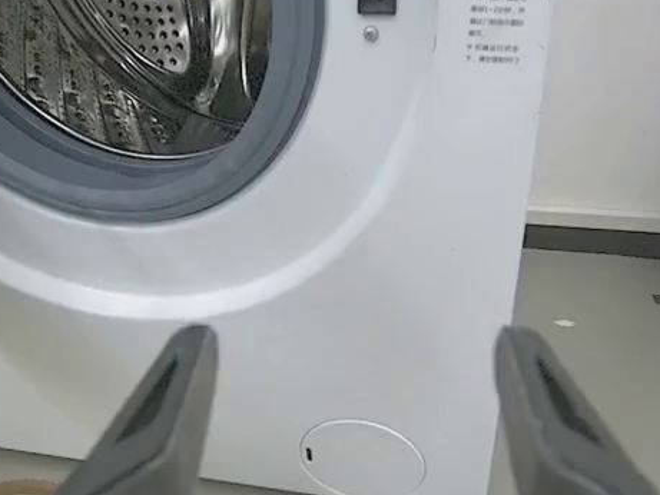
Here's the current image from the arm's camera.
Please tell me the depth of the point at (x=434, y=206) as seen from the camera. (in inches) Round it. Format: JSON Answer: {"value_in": 18}
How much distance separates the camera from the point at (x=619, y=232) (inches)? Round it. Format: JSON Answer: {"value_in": 39}
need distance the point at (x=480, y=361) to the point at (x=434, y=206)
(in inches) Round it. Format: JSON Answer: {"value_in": 5}
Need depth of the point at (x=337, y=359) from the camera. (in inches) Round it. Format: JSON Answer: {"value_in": 22}
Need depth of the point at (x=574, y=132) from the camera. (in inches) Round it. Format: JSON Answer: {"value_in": 37}
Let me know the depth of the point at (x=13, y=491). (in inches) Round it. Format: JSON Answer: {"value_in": 21}
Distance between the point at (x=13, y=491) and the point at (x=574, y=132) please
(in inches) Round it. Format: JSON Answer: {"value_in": 30}
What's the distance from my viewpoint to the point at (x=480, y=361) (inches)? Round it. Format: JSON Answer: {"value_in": 21}
